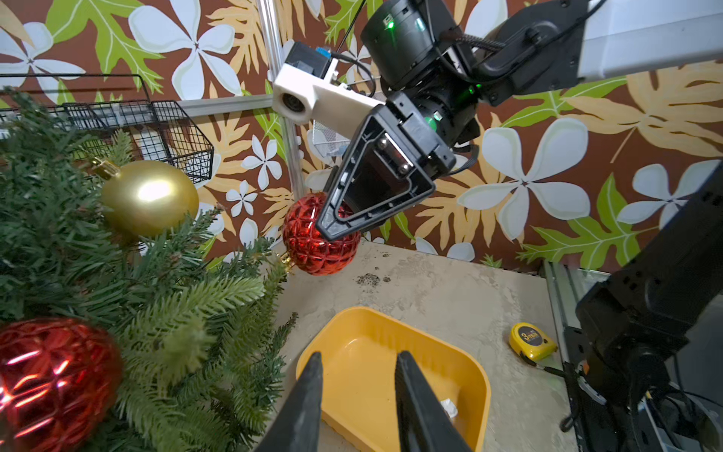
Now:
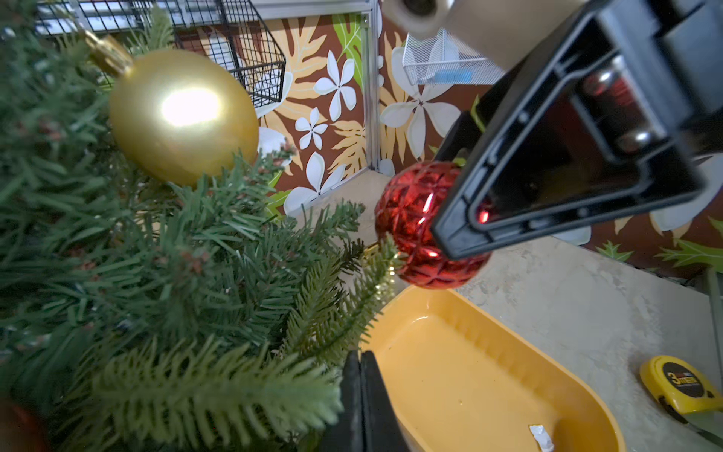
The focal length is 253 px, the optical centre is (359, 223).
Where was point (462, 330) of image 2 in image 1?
[385, 341]
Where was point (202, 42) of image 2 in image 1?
[135, 137]
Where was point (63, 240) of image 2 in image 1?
[78, 270]
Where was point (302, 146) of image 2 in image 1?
[234, 214]
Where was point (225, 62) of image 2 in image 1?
[157, 151]
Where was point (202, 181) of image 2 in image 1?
[165, 231]
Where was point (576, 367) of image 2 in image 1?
[470, 348]
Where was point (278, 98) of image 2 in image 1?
[208, 176]
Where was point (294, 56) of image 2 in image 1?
[221, 141]
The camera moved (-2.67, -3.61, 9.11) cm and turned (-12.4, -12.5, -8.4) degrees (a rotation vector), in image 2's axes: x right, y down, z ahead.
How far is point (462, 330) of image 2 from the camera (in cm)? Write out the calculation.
Match in image 1: (385, 341)
Lens distortion: small, but non-square pixels can throw off triangulation
Estimated depth ~ 35.8 cm
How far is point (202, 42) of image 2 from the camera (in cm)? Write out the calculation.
Match in image 1: (135, 137)
Lens distortion: small, but non-square pixels can throw off triangulation
Estimated depth ~ 40.1 cm
